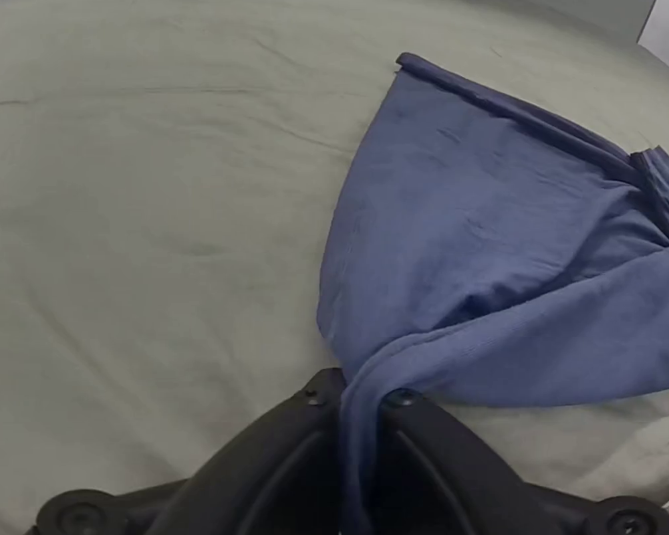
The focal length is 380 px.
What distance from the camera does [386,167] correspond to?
25.1cm

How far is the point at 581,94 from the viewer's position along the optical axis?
431mm

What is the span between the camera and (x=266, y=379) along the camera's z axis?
0.592 ft

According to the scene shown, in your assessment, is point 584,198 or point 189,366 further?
point 584,198

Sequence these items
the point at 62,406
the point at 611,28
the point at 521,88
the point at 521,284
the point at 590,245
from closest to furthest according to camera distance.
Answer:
1. the point at 62,406
2. the point at 521,284
3. the point at 590,245
4. the point at 521,88
5. the point at 611,28

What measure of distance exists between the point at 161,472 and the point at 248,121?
0.838ft

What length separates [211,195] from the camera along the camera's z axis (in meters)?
0.240

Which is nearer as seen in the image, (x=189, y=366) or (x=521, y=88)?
(x=189, y=366)

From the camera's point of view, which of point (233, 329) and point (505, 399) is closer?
point (505, 399)

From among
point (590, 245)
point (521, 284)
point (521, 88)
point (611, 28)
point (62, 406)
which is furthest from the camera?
point (611, 28)

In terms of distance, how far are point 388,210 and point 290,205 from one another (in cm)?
6.5

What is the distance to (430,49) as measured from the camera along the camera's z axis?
423mm

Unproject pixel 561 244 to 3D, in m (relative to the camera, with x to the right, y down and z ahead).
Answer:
(0.155, -0.012, 0.228)

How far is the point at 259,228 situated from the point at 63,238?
0.131m

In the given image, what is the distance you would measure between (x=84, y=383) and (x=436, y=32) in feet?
1.911

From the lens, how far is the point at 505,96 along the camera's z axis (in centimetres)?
33.1

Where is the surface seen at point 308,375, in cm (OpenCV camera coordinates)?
(-1.3, 5.4, 18.4)

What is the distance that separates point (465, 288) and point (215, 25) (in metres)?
0.434

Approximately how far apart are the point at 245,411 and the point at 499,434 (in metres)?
0.125

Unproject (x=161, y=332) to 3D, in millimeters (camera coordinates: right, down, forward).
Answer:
(-90, 36, 185)

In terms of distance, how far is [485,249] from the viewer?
22.0cm

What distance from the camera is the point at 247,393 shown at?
6.91 inches

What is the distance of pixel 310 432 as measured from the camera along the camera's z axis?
84mm
